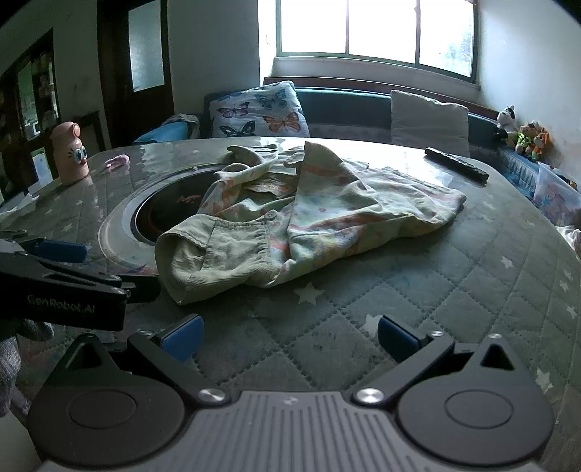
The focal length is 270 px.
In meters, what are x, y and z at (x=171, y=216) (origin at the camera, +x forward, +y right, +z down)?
(0.335, -0.158, -0.045)

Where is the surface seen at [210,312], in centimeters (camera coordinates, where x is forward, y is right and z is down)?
(20.3, -6.3, 4.9)

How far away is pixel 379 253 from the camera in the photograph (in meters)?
0.259

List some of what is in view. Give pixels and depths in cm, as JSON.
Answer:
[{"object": "quilted star cover", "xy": [472, 290], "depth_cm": 21.3}]

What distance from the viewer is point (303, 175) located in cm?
35.4

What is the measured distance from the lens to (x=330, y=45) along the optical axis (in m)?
2.040

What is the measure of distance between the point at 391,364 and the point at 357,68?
2618 millimetres

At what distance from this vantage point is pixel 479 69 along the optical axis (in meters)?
1.741

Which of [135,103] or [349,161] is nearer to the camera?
[349,161]

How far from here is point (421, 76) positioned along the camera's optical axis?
1.938 meters

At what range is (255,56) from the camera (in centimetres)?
163.5

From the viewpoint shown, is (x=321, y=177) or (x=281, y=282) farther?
(x=321, y=177)

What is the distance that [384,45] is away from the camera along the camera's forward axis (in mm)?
1939

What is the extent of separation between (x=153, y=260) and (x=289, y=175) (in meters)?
0.233

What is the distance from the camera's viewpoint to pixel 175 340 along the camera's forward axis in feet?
0.319

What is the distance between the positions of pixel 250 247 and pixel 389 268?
0.132 metres

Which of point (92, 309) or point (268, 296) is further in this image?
point (268, 296)

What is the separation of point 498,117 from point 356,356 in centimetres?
233.1
